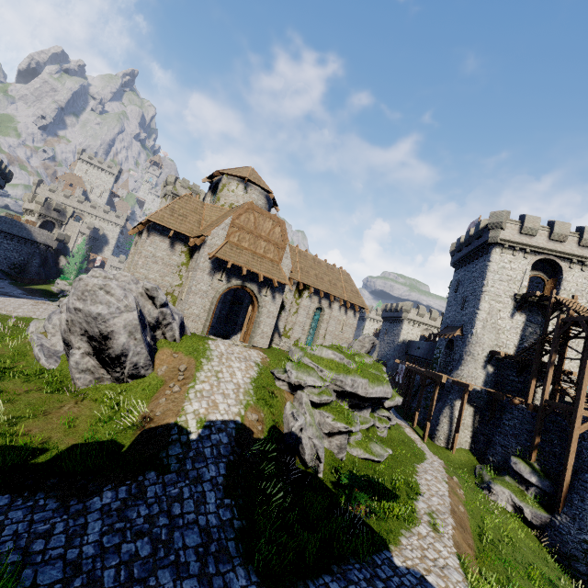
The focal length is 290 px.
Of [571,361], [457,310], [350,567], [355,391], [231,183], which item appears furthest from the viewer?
[457,310]

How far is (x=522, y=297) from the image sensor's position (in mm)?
27531

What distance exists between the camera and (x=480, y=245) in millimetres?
31281

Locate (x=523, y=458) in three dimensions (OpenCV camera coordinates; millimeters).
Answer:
(15898, 11438, 20391)

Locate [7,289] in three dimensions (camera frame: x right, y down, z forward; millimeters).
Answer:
(-39485, -570, 40562)

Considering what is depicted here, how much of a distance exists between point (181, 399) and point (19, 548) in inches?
239

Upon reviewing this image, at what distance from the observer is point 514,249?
2850cm

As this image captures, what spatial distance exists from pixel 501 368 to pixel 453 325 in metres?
7.30

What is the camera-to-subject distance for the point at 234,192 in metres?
22.6

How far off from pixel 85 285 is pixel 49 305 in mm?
31362

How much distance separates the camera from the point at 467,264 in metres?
34.7

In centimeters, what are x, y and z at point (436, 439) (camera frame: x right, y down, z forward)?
(1282, 1306, 2638)

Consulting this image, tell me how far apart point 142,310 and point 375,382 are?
561 inches

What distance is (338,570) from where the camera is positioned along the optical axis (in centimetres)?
832

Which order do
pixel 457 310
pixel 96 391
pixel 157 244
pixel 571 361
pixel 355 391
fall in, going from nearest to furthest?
1. pixel 96 391
2. pixel 355 391
3. pixel 157 244
4. pixel 571 361
5. pixel 457 310

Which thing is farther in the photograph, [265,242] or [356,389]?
[265,242]

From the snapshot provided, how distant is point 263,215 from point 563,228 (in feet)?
92.9

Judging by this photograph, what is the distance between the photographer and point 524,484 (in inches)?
763

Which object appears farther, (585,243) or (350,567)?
(585,243)

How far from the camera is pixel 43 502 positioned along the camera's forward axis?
292 inches

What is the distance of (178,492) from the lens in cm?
823

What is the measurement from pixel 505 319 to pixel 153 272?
30.8m

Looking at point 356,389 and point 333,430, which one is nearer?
point 333,430
